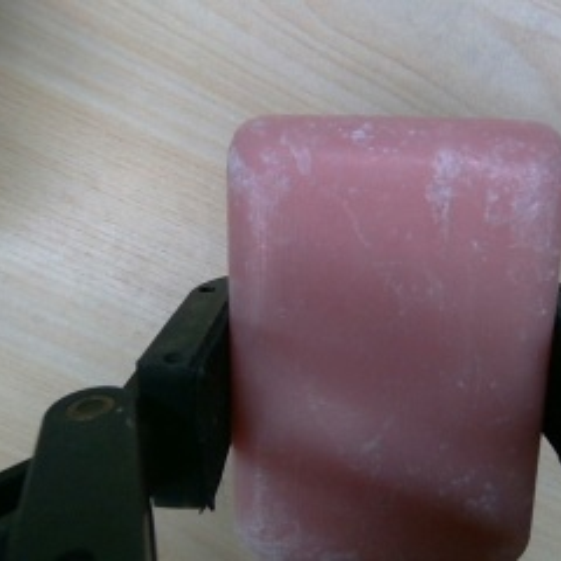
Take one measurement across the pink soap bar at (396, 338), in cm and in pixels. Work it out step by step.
Real size ≈ 5.0 cm
Edge pixels: (232, 338), (550, 338)
Apparent size = 550 - 232 = 318 px
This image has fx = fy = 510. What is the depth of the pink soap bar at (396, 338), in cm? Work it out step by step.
Distance from the camera = focal length * real size / apparent size = 510 * 5.0 / 318 = 8.0 cm
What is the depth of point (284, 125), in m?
0.07
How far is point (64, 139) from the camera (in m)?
0.15
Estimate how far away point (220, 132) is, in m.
0.15
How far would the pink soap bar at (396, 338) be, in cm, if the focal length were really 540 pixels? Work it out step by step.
Distance from the camera = focal length * real size / apparent size = 540 * 5.0 / 318 = 8.5 cm
